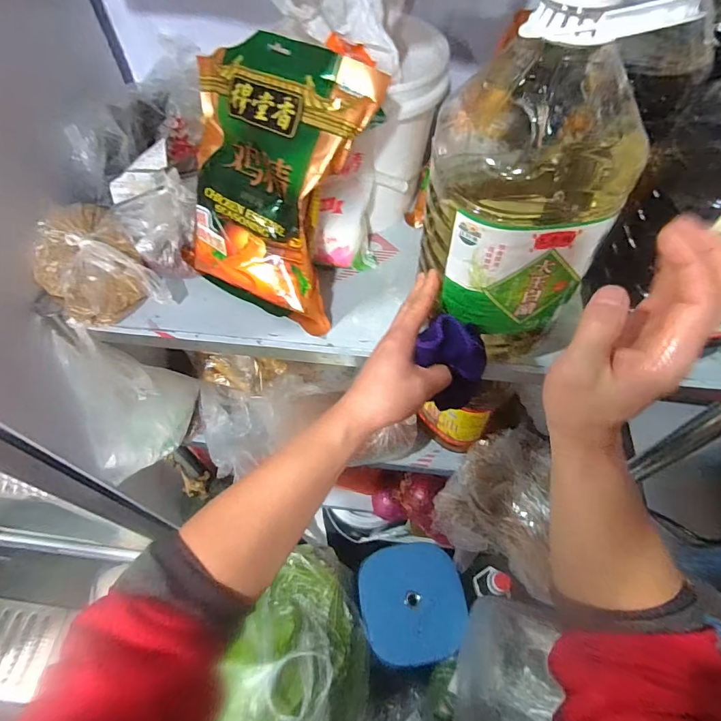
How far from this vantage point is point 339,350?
0.499 meters

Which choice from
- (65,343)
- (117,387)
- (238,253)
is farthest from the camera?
(117,387)

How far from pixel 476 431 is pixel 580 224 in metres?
0.448

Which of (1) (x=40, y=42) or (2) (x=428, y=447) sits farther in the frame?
(2) (x=428, y=447)

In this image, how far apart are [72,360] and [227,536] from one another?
1.247 feet

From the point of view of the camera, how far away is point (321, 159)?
0.396 m

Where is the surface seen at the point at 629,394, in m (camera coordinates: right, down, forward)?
(0.156, 0.020, 0.244)

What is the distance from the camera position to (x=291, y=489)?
358mm

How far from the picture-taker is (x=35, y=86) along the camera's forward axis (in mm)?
516

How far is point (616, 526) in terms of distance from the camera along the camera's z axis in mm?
310

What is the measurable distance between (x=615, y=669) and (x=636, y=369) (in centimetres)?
22.6

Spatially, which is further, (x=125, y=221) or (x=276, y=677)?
(x=276, y=677)

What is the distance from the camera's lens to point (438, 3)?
1.740 feet

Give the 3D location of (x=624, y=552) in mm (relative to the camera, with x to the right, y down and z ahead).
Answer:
(195, 141, 310)

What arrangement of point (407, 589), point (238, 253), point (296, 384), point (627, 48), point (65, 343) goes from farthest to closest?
point (407, 589), point (296, 384), point (65, 343), point (238, 253), point (627, 48)

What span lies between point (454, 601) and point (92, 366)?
0.981 meters

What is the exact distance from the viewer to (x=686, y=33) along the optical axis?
1.138 ft

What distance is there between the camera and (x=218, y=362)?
2.573ft

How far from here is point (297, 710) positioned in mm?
856

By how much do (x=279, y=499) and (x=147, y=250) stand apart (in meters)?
0.345

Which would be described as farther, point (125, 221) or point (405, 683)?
point (405, 683)

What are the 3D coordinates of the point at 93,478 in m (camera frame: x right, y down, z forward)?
(-0.415, 0.182, 0.653)

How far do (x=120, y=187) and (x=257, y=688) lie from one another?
92.9 cm
